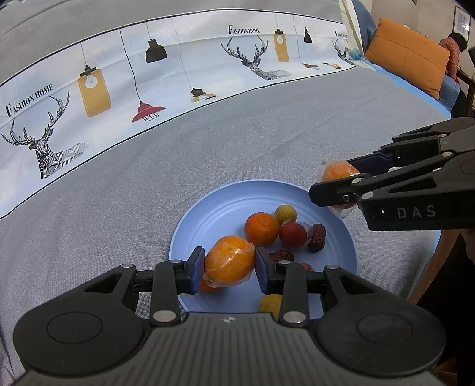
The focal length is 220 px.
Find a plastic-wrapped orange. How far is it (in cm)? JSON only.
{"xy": [229, 265], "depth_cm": 13.8}
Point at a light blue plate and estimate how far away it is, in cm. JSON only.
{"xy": [214, 213], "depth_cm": 26.4}
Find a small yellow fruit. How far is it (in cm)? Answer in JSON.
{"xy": [286, 213], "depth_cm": 24.7}
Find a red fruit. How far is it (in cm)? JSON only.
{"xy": [292, 235], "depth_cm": 22.4}
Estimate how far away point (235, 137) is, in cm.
37.8
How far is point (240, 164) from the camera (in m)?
0.333
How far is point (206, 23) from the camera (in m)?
0.457
